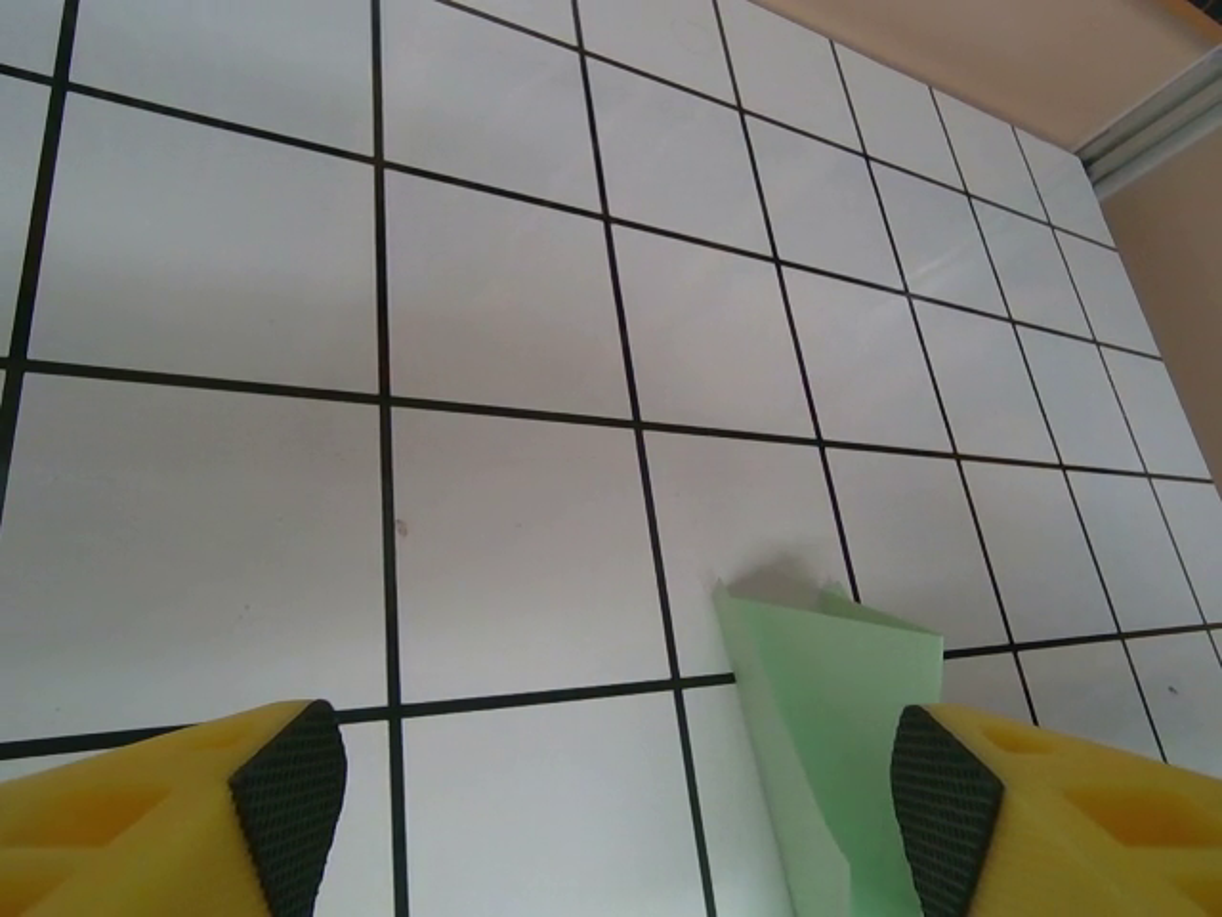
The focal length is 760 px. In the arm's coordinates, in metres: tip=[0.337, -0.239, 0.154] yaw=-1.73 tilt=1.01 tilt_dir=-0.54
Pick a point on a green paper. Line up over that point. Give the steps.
Green paper: pixel (829, 673)
Where the gripper would land: (350, 783)
Error right in the image ≈ 0.155 m
Error up in the image ≈ 0.039 m
Image right, in the arm's axes = (cos(yaw), sin(yaw)) = (cos(-1.73), sin(-1.73)) = (-0.159, -0.987)
Image up, in the arm's axes = (-sin(yaw), cos(yaw)) = (0.987, -0.159)
Move = error right × image right + error up × image up = 0.155 × (-0.159, -0.987) + 0.039 × (0.987, -0.159) = (0.014, -0.159) m
Target = tip + move = (0.337, -0.239) + (0.014, -0.159) = (0.351, -0.398) m
Length of the move = √(0.014² + (-0.159)²) = 0.160 m
Lined up before moving (within 0.02 m)? 0.160 ≥ 0.02, so no
